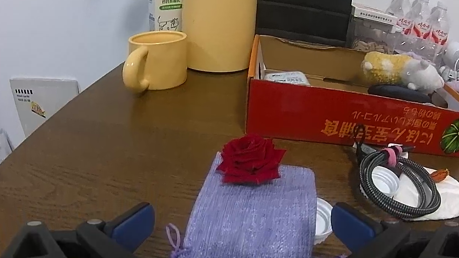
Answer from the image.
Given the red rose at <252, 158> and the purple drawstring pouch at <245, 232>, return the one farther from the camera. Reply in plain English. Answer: Checking the red rose at <252, 158> against the purple drawstring pouch at <245, 232>, the farther from the camera turns out to be the red rose.
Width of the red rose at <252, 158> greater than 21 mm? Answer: yes
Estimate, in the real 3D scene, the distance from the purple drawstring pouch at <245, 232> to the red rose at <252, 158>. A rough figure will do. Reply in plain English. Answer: The 3D distance between the purple drawstring pouch at <245, 232> and the red rose at <252, 158> comes to 66 mm.
